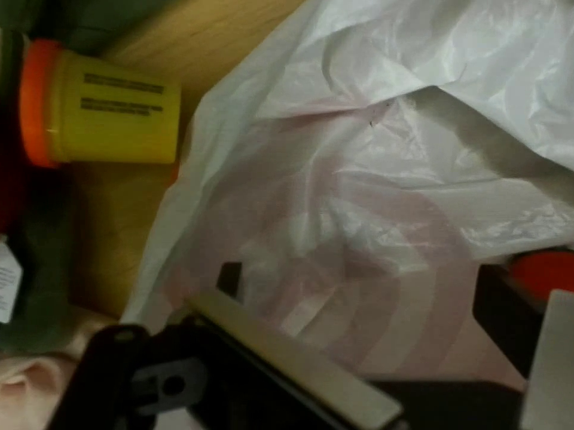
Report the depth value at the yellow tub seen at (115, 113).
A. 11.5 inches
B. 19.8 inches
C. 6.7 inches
C
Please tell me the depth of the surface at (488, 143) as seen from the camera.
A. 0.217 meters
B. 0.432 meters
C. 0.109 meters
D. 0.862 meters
A
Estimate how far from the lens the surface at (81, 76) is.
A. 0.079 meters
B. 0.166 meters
B
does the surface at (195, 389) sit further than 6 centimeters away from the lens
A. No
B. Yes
B
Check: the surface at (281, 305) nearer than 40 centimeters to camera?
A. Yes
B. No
A
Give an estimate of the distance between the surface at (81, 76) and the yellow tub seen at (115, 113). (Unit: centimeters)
1.8 centimeters
